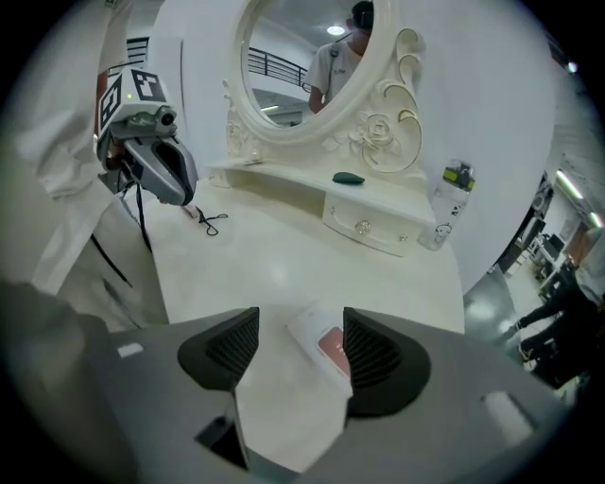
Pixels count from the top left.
(1) Determine whether the surface at <247, 122> is located at a distance greater than 24 in from the camera. Reply YES or NO.
Solution: NO
(2) Camera distance of the surface at <326, 127>? Report lengths in inches. Just the number.
Solution: 10.6
(3) I need to know if the small pink-labelled white box is closer than 2 in to the camera. Reply YES or NO.
Solution: NO
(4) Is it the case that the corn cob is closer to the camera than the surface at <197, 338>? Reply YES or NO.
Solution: not visible
